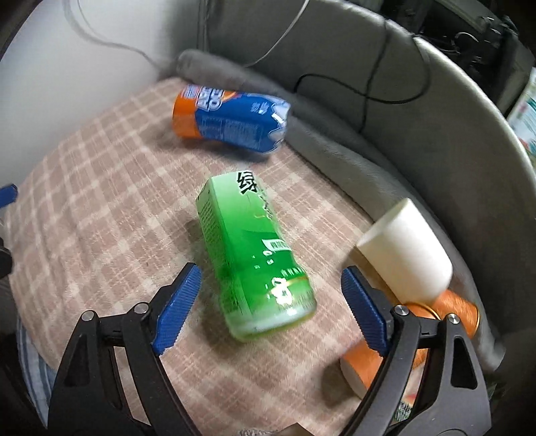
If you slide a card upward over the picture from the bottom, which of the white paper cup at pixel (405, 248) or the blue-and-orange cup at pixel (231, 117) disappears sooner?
The white paper cup.

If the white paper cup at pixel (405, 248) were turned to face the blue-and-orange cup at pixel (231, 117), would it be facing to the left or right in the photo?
Left.

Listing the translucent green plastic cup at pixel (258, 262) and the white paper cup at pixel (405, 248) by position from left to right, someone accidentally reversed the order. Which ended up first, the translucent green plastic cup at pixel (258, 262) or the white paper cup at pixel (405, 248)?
The white paper cup.

